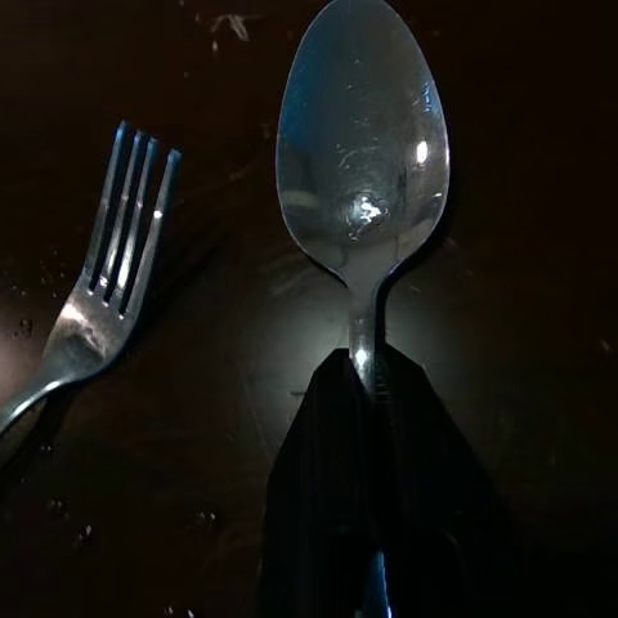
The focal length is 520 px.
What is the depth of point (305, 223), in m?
0.12
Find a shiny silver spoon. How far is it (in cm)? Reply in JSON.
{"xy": [363, 164], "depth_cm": 11.5}
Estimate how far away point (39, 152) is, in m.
0.16
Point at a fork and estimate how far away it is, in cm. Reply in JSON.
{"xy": [92, 331], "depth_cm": 12.8}
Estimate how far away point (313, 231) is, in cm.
11.5
